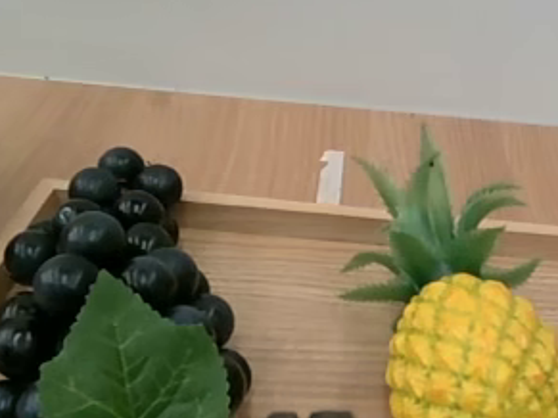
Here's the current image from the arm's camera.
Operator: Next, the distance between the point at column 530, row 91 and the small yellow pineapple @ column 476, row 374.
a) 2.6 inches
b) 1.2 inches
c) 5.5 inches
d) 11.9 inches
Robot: d)
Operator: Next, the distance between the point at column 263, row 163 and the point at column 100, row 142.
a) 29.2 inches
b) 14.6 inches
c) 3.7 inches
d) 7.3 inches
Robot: c)
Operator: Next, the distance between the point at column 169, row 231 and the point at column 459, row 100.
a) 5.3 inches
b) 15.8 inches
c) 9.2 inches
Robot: c)
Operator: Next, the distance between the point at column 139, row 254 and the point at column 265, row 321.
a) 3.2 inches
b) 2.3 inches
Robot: b)
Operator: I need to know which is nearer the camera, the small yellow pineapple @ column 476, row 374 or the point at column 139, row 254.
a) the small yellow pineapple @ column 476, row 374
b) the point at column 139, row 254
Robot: a)
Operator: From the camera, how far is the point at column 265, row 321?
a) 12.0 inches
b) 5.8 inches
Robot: a)
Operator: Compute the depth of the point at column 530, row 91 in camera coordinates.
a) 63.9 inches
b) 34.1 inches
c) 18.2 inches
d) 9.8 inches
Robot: c)
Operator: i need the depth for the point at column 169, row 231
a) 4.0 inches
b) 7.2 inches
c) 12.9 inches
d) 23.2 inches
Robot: c)
